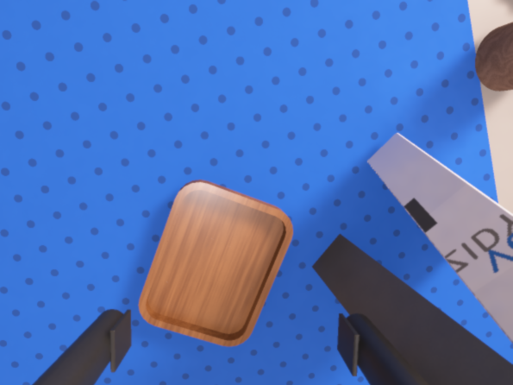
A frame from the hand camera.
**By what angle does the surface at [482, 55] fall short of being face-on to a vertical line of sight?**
90°.

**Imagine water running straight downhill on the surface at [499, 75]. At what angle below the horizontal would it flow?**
90°.

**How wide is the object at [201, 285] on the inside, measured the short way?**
7 cm.

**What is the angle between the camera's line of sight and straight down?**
13°.

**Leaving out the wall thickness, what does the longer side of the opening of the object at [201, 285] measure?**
9 cm.

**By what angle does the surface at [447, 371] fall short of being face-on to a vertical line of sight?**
90°.

